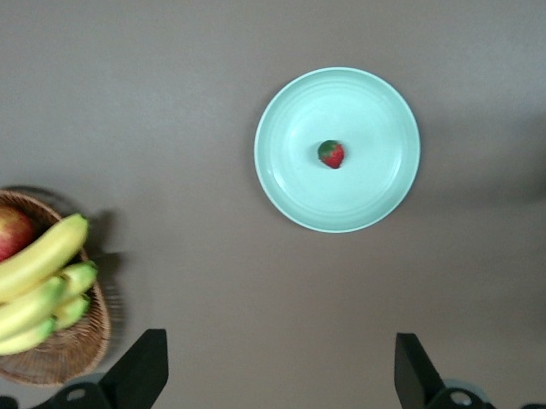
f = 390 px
Input: which is narrower irl: the strawberry at pixel (330, 151) or the mint-green plate at pixel (344, 104)?
Output: The strawberry.
Input: The mint-green plate at pixel (344, 104) doesn't move. Which way, right or left, does the wicker basket at pixel (73, 351) need to travel in the image to reach it?
Output: Right.
Input: The strawberry at pixel (330, 151) is fixed in place; which horizontal direction should the wicker basket at pixel (73, 351) be shifted to reach it?
Output: Right.
